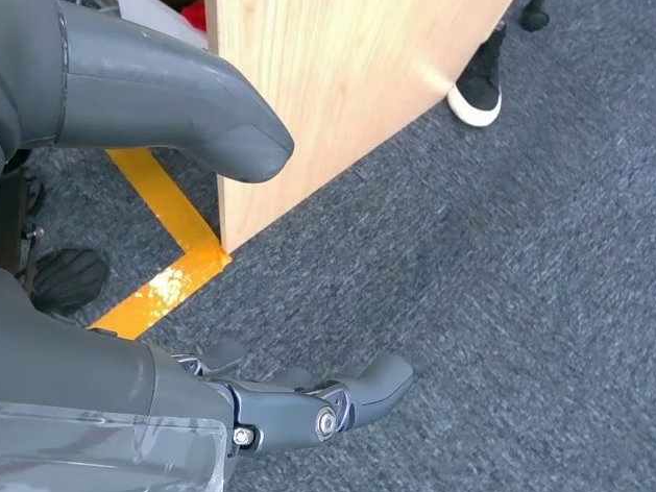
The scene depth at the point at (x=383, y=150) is 106 cm.
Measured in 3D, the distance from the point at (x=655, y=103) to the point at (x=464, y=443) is 112 cm.
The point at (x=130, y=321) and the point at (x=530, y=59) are 123 cm apart.
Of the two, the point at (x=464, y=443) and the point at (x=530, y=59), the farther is the point at (x=530, y=59).
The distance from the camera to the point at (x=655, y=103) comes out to 133 cm.
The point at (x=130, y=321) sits 78 cm from the camera.
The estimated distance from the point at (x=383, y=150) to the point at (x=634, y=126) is 74 cm.
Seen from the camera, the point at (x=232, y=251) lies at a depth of 88 cm.
